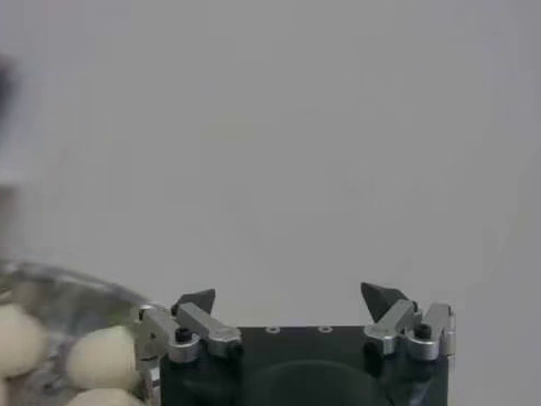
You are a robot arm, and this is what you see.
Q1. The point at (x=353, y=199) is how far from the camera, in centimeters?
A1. Approx. 55.2 cm

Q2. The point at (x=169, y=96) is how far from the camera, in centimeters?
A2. Approx. 73.3 cm

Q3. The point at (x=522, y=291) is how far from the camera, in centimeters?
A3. Approx. 45.8 cm

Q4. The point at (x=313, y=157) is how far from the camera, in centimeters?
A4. Approx. 59.2 cm

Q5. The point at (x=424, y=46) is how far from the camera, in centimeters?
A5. Approx. 56.7 cm

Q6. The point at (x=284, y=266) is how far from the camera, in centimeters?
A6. Approx. 56.9 cm

